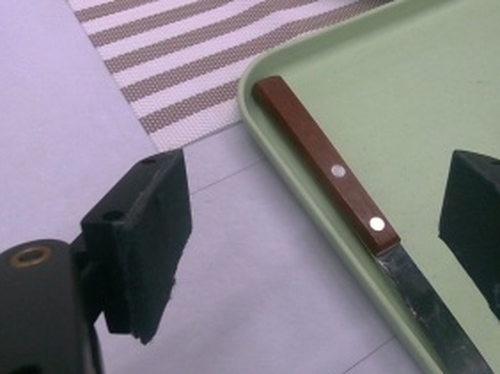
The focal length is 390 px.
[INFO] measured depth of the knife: 5.4 inches
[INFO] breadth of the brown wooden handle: 0.5 inches
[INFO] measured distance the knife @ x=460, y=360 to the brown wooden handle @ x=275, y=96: 5.2 inches
